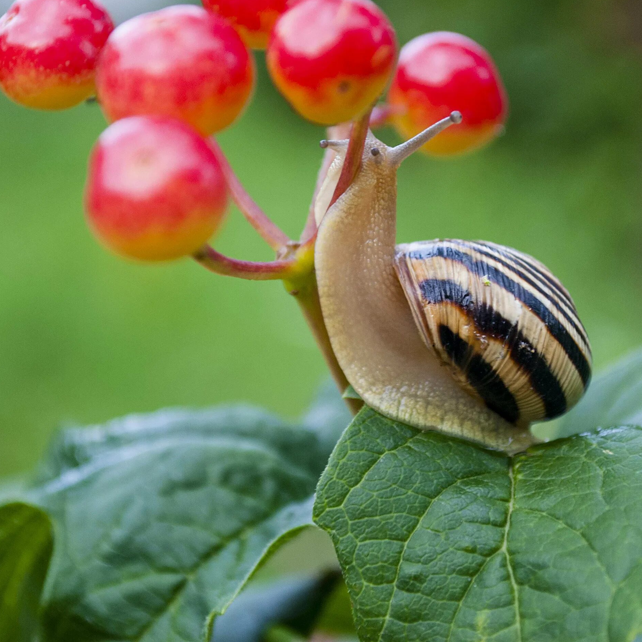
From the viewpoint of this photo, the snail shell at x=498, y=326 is 5 inches away.
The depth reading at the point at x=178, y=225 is 4 inches.
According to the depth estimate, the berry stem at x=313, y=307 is 5 inches from the camera.
